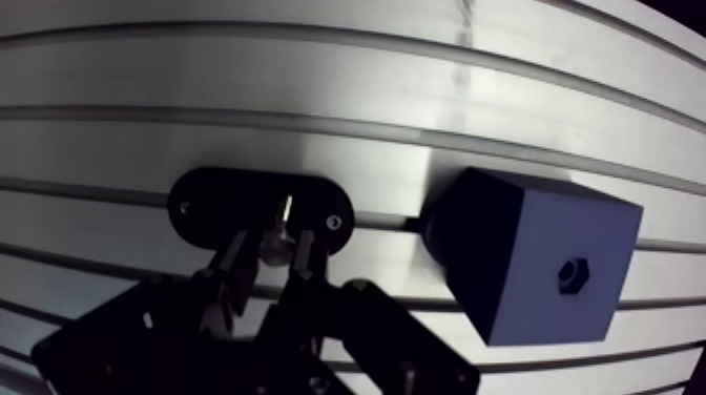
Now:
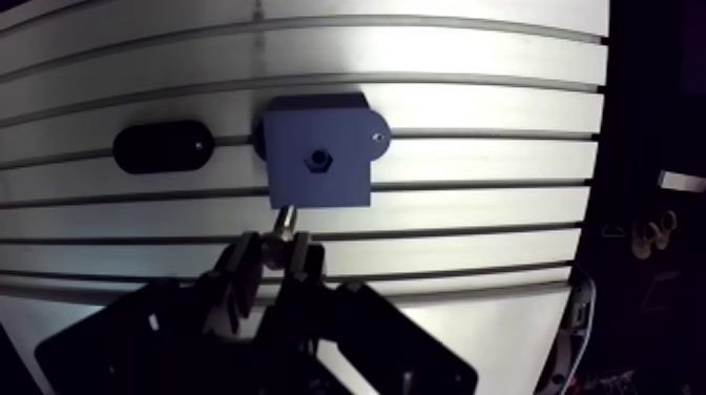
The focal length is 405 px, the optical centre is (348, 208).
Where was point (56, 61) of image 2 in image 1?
[97, 31]
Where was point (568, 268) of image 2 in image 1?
[682, 389]
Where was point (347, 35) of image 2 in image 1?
[564, 100]
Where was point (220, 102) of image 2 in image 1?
[378, 157]
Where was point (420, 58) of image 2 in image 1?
[631, 148]
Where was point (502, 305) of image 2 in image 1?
out of view
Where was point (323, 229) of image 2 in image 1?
[475, 360]
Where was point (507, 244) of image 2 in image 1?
[646, 369]
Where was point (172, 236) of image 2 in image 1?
hidden
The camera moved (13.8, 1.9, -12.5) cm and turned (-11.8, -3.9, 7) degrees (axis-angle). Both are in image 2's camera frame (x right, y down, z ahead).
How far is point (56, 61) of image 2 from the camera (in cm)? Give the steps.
Same point in image 1: (97, 31)
Lens distortion: too large to triangulate
Estimated depth ≈ 30.7 cm
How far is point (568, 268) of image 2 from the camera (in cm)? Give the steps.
Same point in image 1: (682, 389)
Lens distortion: too large to triangulate
Estimated depth ≈ 41.5 cm
